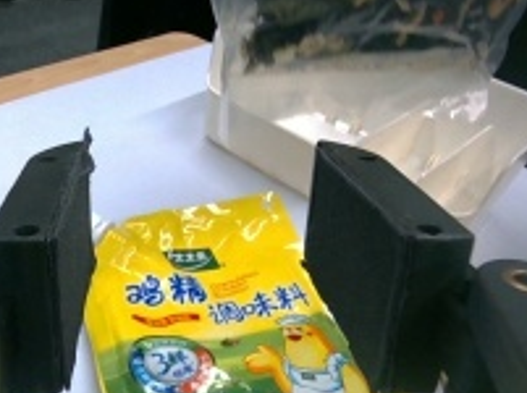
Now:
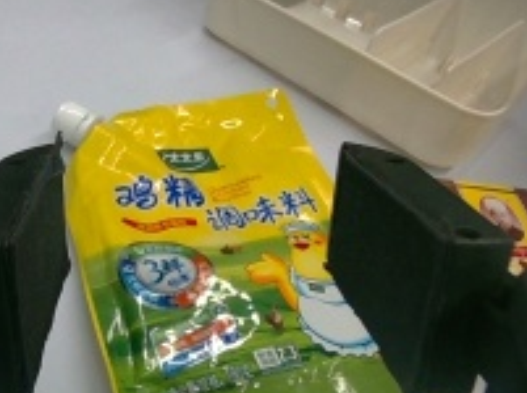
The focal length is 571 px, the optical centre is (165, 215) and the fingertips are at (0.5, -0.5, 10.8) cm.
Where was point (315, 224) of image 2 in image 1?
[307, 316]
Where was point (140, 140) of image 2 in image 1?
[148, 242]
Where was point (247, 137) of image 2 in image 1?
[245, 237]
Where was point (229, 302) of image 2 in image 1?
[228, 391]
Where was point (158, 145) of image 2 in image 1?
[164, 246]
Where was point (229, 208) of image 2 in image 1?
[229, 303]
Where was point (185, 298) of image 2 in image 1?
[188, 388]
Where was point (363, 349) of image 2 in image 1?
out of view
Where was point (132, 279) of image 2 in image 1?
[141, 370]
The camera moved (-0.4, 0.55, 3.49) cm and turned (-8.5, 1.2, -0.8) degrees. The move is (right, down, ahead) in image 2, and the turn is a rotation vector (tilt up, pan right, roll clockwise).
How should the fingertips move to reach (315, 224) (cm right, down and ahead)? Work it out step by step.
Same point in image 1: (307, 316)
Lens distortion: small
Without the rotation = (307, 316) rotated by (8.5, -1.2, 0.8) degrees = (291, 232)
Parallax in x = 291 - 315 = -24 px
Pixels from centre = 291 - 165 = 126 px
Depth = (focal length · move right - pixels from centre · move ahead) / parallax = (571 · (-0.4) - 126 · 3.49) / (-24) = (-228.4 - 439.74) / (-24) = -668.14 / (-24) = 27.8 cm
Right of the camera = (x - centre x) · depth / focal length = (315 - 165) · 27.8 / 571 = 7.3 cm
Down from the camera = (y - centre y) · depth / focal length = (224 - 215) · 27.8 / 571 = 0.4 cm
From the fingertips = (right, down, depth) - fingertips = (7.3, 0.4, 27.8) - (0.5, -0.5, 10.8) = (6.8, 0.9, 17.0) cm
Would closing now pinch that exact spot? no
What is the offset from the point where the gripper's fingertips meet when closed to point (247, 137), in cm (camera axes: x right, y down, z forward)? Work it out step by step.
Same point in image 1: (245, 237)
Lens distortion: small
Without the rotation = (245, 237) rotated by (8.5, -1.2, 0.8) degrees = (233, 153)
Parallax in y = 153 - 137 = 16 px
Pixels from centre = 153 - 215 = -62 px
Depth = (focal length · move down - pixels from centre · move ahead) / parallax = (571 · 0.55 - (-62) · 3.49) / 16 = (314.05 - (-216.38)) / 16 = 530.43 / 16 = 33.2 cm
Right of the camera = (x - centre x) · depth / focal length = (247 - 165) · 33.2 / 571 = 4.8 cm
Down from the camera = (y - centre y) · depth / focal length = (137 - 215) · 33.2 / 571 = -4.5 cm
From the fingertips = (right, down, depth) - fingertips = (4.8, -4.5, 33.2) - (0.5, -0.5, 10.8) = (4.3, -4.0, 22.4) cm
Would closing now pinch that exact spot? no
